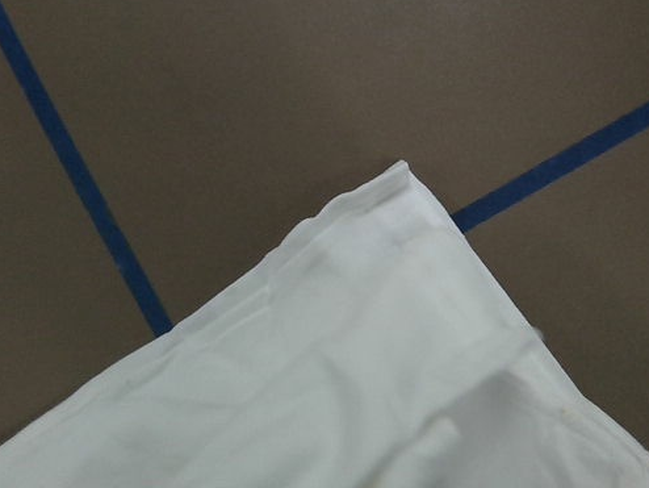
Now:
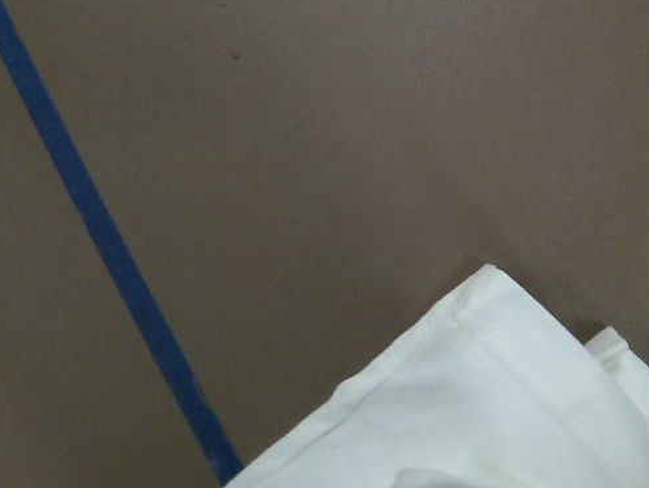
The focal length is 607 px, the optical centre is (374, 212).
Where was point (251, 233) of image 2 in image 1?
[147, 98]
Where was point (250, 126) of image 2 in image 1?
[146, 20]
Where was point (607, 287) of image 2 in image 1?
[405, 132]
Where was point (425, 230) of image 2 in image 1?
[274, 93]
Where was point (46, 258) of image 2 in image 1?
out of view
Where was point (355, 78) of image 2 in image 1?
out of view
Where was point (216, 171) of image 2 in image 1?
[121, 53]
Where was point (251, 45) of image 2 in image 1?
out of view
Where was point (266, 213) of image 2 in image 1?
[157, 84]
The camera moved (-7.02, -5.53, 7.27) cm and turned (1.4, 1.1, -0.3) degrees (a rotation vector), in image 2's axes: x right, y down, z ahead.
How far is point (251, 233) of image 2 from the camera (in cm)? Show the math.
In image 1: (147, 98)
Lens distortion: small
With the camera's turn undone = (147, 98) rotated by (-1.4, -1.1, 0.3) degrees = (135, 111)
Parallax in y = 111 - 233 = -122 px
Pixels from centre = 111 - 212 = -101 px
Depth = (focal length × move down - pixels from centre × move ahead) / parallax = (607 × (-5.53) - (-101) × 7.27) / (-122) = (-3356.71 - (-734.27)) / (-122) = -2622.44 / (-122) = 21.5 cm
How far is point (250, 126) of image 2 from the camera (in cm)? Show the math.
In image 1: (146, 20)
Lens distortion: small
With the camera's turn undone = (146, 20) rotated by (-1.4, -1.1, 0.3) degrees = (135, 34)
Parallax in x = 135 - 250 = -115 px
Pixels from centre = 135 - 374 = -239 px
Depth = (focal length × move right - pixels from centre × move ahead) / parallax = (607 × (-7.02) - (-239) × 7.27) / (-115) = (-4261.14 - (-1737.53)) / (-115) = -2523.61 / (-115) = 21.9 cm
